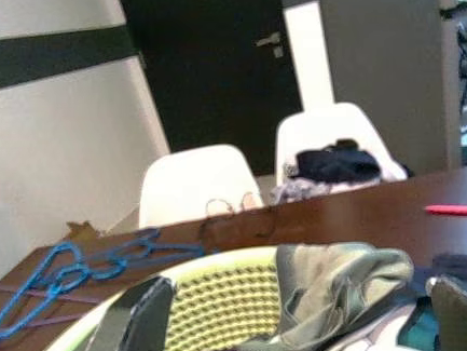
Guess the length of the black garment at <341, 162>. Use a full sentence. The longest side of the black garment at <341, 162> is approximately 21.9 cm.
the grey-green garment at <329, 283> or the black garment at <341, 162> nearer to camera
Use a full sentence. Between the grey-green garment at <329, 283> and the black garment at <341, 162>, the lens is nearest to the grey-green garment.
